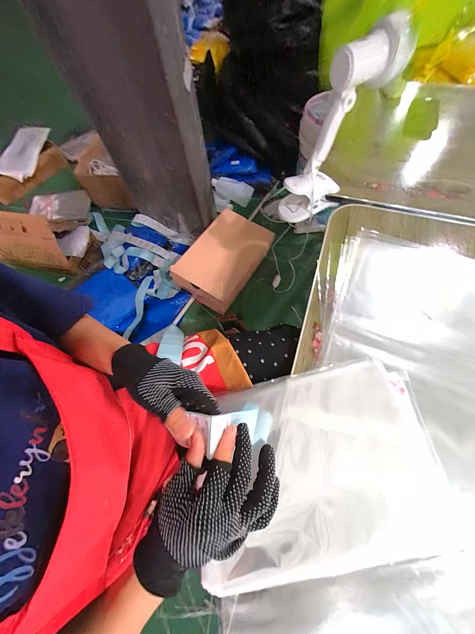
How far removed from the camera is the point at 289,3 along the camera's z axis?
0.93 meters

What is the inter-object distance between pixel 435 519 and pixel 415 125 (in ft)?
3.12

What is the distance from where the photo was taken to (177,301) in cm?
96.0

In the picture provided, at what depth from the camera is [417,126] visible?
68.7 centimetres

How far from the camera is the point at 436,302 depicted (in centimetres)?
40.4

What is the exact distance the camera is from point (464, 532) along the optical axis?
26.1 cm

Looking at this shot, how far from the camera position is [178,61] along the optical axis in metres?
0.58

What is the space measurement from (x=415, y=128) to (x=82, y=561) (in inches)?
44.17

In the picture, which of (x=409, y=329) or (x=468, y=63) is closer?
(x=409, y=329)

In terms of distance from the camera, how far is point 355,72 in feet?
1.26

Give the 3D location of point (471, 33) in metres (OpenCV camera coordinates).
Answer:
(1.332, -1.594, 1.367)

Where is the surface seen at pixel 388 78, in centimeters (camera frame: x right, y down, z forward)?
(26.4, -41.3, 41.7)

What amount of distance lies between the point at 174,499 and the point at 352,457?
10.09 inches

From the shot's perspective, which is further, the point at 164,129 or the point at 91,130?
the point at 91,130

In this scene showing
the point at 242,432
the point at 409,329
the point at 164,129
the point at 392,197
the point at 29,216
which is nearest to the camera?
the point at 242,432

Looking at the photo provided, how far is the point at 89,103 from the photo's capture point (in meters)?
0.81

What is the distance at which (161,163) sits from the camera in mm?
886

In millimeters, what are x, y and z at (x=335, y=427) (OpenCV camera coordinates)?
(149, 171, 333)

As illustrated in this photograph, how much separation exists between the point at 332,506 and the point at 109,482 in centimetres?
28.0

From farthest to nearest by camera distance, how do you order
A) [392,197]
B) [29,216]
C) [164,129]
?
[29,216], [164,129], [392,197]

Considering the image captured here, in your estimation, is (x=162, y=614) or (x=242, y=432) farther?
(x=162, y=614)

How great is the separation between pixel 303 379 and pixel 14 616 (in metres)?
0.34

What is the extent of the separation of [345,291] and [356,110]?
1.834ft
